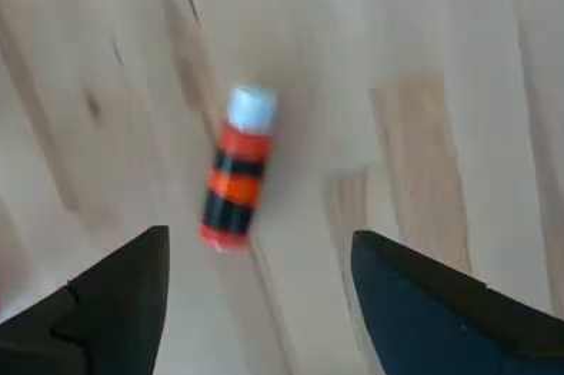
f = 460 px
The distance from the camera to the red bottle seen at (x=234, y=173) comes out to 27.6 centimetres.
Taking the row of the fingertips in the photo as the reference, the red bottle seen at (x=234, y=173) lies above it.
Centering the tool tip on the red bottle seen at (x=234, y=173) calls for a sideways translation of 0.2 centimetres left.
